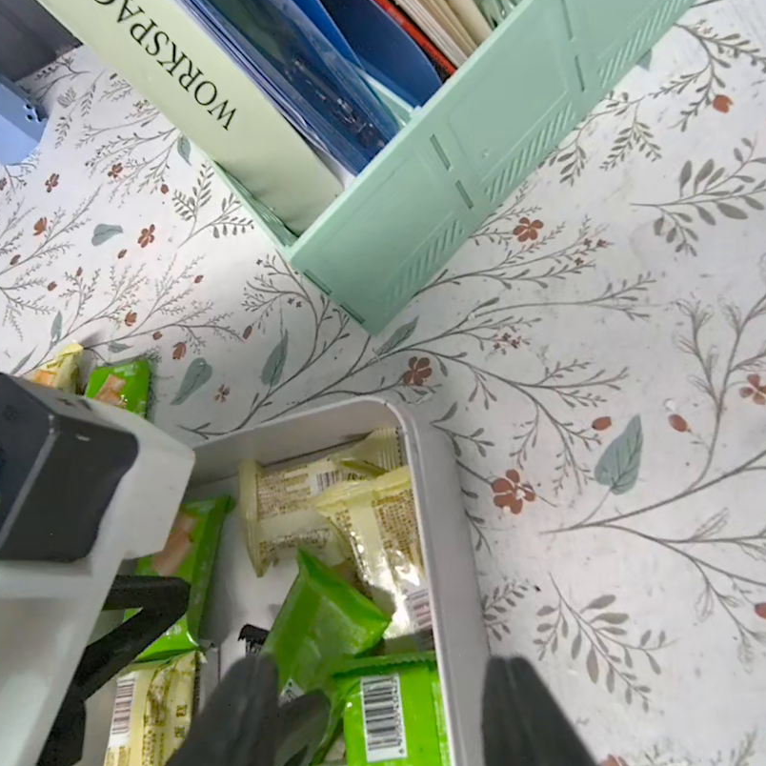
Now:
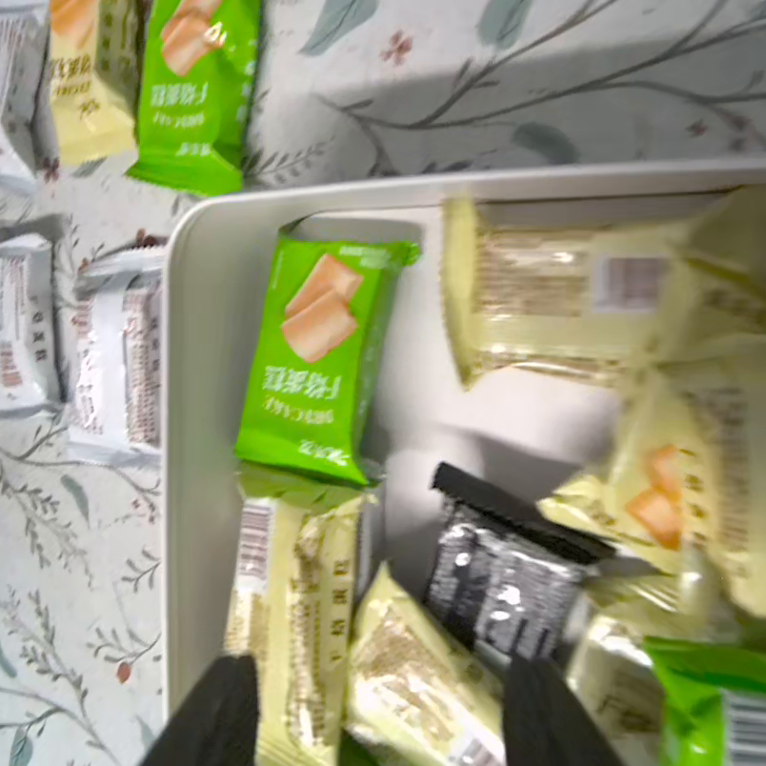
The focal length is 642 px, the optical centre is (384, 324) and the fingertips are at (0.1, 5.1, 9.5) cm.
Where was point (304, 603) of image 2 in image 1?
[152, 732]
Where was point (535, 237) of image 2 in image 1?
[283, 472]
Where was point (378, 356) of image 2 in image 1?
[212, 572]
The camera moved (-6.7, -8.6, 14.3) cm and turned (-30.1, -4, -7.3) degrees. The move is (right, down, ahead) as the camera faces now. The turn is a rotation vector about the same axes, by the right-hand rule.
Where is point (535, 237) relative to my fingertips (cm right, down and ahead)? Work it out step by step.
In image 1: (283, 472)
Lens distortion: small
Corrected for the turn = (283, 472) rotated by (30.1, 4, 7.3) degrees = (332, 116)
Disparity in x = 332 - 535 = -203 px
Pixels from centre = 332 - 384 = -52 px
Depth = (focal length * move right - pixels from centre * move ahead) / disparity = (642 * (-6.7) - (-52) * 14.3) / (-203) = (-4301.4 - (-743.6)) / (-203) = -3557.8 / (-203) = 17.5 cm
Right of the camera ~ 4.1 cm
Down from the camera ~ -2.2 cm
From the fingertips = (right, down, depth) - fingertips = (4.1, -2.2, 17.5) - (0.1, 5.1, 9.5) = (4.0, -7.3, 8.0) cm
Between the fingers? no
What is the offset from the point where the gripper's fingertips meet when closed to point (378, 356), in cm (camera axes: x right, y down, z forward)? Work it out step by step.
In image 1: (212, 572)
Lens distortion: small, but non-square pixels can throw off triangulation
Estimated depth ~ 20.6 cm
Right of the camera = (x - centre x) * depth / focal length = (378 - 384) * 20.6 / 642 = -0.2 cm
Down from the camera = (y - centre y) * depth / focal length = (356 - 324) * 20.6 / 642 = 1.0 cm
From the fingertips = (right, down, depth) - fingertips = (-0.2, 1.0, 20.6) - (0.1, 5.1, 9.5) = (-0.3, -4.1, 11.1) cm
Between the fingers? no
